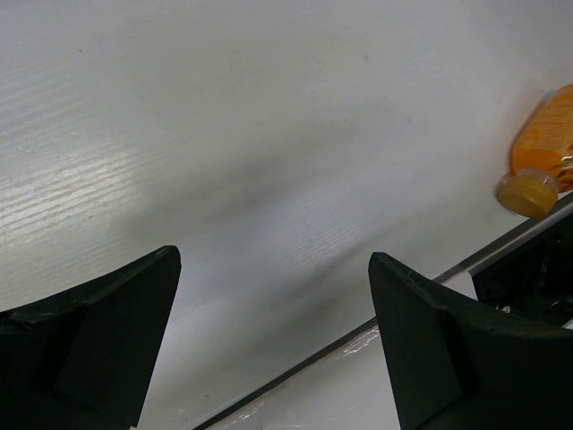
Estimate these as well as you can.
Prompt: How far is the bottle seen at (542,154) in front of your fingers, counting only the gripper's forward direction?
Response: around 14.9 cm

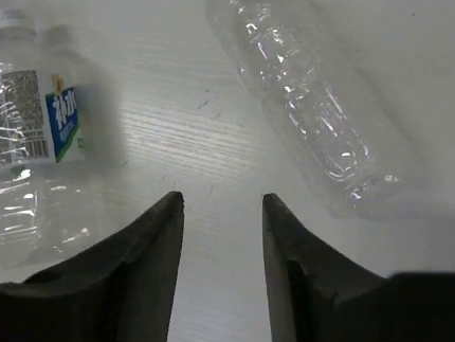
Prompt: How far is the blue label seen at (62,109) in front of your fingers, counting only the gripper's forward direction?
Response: around 14.2 cm

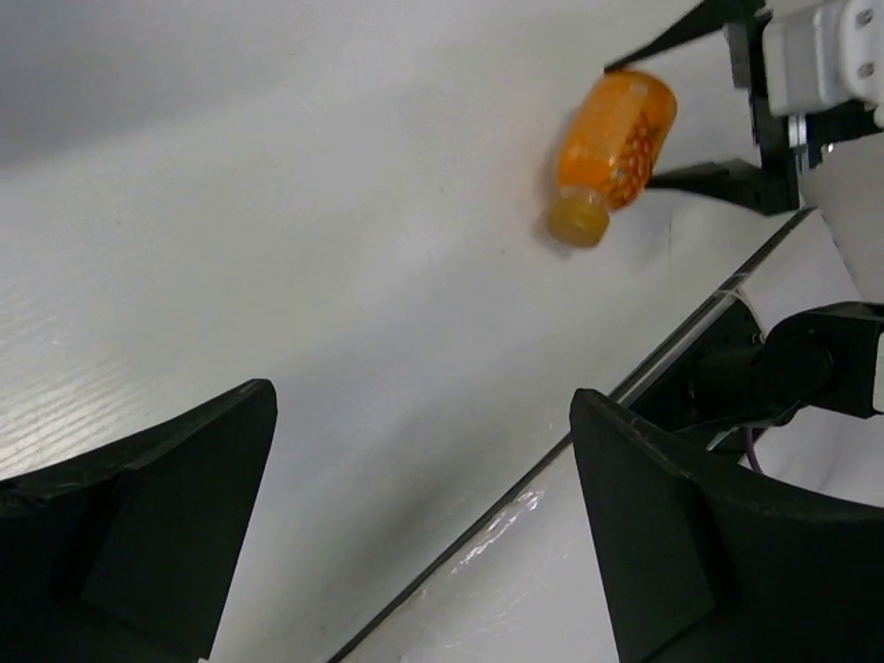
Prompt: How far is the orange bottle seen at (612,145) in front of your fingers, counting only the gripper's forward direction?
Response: around 24.3 cm

